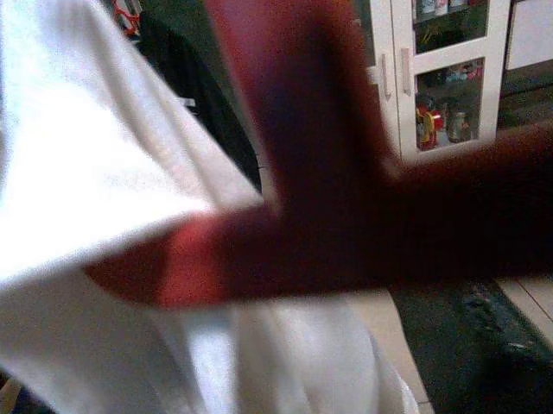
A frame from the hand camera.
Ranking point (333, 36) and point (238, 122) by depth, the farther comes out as point (238, 122).
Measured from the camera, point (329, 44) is 7.0 centimetres away.
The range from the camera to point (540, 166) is 9.4 centimetres.
